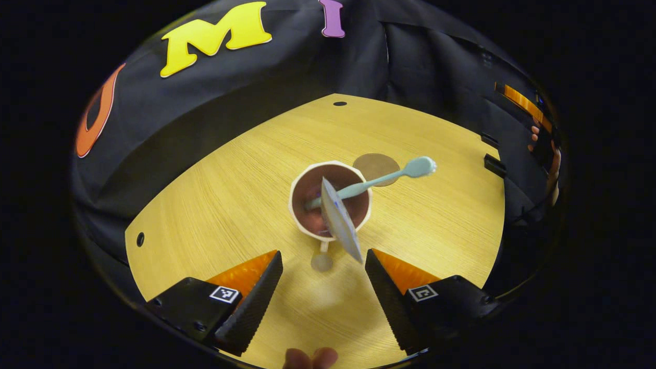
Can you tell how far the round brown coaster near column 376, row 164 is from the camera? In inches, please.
Approximately 11.2in.
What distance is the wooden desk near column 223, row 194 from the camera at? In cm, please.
26.1cm from the camera.
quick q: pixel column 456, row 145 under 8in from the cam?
No.
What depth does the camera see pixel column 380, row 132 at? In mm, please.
The depth is 360mm.
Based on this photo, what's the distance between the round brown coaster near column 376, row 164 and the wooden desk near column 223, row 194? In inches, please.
approx 11.2in
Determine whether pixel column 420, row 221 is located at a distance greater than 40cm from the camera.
No.
